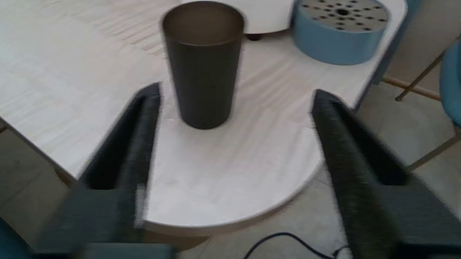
Q1. how long the dark cup at <203, 25> in real life
A1. 13.6 centimetres

Q2. Where along the depth axis is the dark cup at <203, 25>, counting from the camera?
A2. 32.8 centimetres

Q3. I need the width of the dark cup at <203, 25>.
A3. 7.0 centimetres

